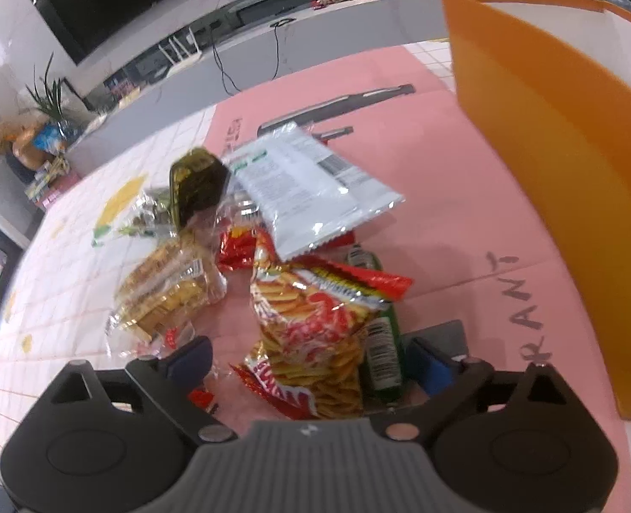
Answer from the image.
So how far away from us is the point at x=366, y=140 in this picture? around 26.8 cm
I want to know how far the dark green packet seen at x=196, y=183 is from the camera. around 24.1 cm
Of the orange box seen at x=569, y=157 and the point at x=172, y=84, which is a longer way from the camera? the point at x=172, y=84
Given the pink mat seen at x=442, y=171 and the point at x=316, y=377, return the one farther from the camera. the pink mat seen at x=442, y=171
How far is the red Mimi chip bag seen at x=315, y=332 located from the point at x=353, y=314? around 1.5 cm
Could you check which is nearer to the camera, the red Mimi chip bag seen at x=315, y=332 or the point at x=526, y=91? the red Mimi chip bag seen at x=315, y=332
In terms of depth, which comes first from the camera: the green pack seen at x=382, y=340 or the point at x=109, y=247? the green pack seen at x=382, y=340
